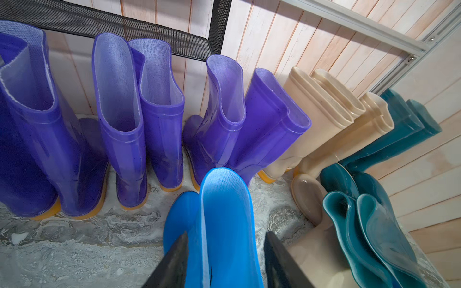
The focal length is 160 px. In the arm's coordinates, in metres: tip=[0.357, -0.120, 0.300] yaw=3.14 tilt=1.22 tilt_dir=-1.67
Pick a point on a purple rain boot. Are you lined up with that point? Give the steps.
Purple rain boot: pixel (210, 133)
Where the gripper would land if lowered straight down: (186, 283)
Gap right in the picture ≈ -0.006 m, ignoring height (the point only appears right of the landing spot because of the viewpoint)
Gap up in the picture ≈ 0.156 m
Picture right, in the arm's axes = (cos(yaw), sin(yaw)) = (cos(3.14), sin(3.14)) = (-1.000, 0.002)
Picture up, in the arm's axes = (-sin(yaw), cos(yaw)) = (-0.002, -1.000)
Move = gap right * picture right + gap up * picture up = -0.006 * (-1.000, 0.002) + 0.156 * (-0.002, -1.000) = (0.006, -0.156) m
Target = tip + move = (0.357, -0.120) + (0.006, -0.156) = (0.363, -0.276) m
Length of the move = sqrt(0.006^2 + (-0.156)^2) = 0.156 m
Lined up (within 0.02 m)? 0.156 >= 0.02, so no
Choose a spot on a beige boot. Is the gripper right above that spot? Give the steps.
Beige boot: pixel (330, 118)
Where the gripper would land if lowered straight down: (186, 283)
Gap right in the picture ≈ 0.208 m
Gap up in the picture ≈ 0.209 m
Picture right, in the arm's axes = (cos(yaw), sin(yaw)) = (cos(3.14), sin(3.14)) = (-1.000, 0.002)
Picture up, in the arm's axes = (-sin(yaw), cos(yaw)) = (-0.002, -1.000)
Move = gap right * picture right + gap up * picture up = 0.208 * (-1.000, 0.002) + 0.209 * (-0.002, -1.000) = (-0.208, -0.209) m
Target = tip + move = (0.357, -0.120) + (-0.208, -0.209) = (0.149, -0.329) m
Length of the move = sqrt((-0.208)^2 + (-0.209)^2) = 0.295 m
Lined up (within 0.02 m)? 0.295 >= 0.02, so no
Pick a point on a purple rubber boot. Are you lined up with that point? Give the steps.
Purple rubber boot: pixel (127, 137)
Where the gripper would land if lowered straight down: (186, 283)
Gap right in the picture ≈ -0.089 m
Gap up in the picture ≈ 0.083 m
Picture right, in the arm's axes = (cos(yaw), sin(yaw)) = (cos(3.14), sin(3.14)) = (-1.000, 0.002)
Picture up, in the arm's axes = (-sin(yaw), cos(yaw)) = (-0.002, -1.000)
Move = gap right * picture right + gap up * picture up = -0.089 * (-1.000, 0.002) + 0.083 * (-0.002, -1.000) = (0.089, -0.083) m
Target = tip + move = (0.357, -0.120) + (0.089, -0.083) = (0.446, -0.203) m
Length of the move = sqrt(0.089^2 + (-0.083)^2) = 0.122 m
Lined up (within 0.02 m)? 0.122 >= 0.02, so no
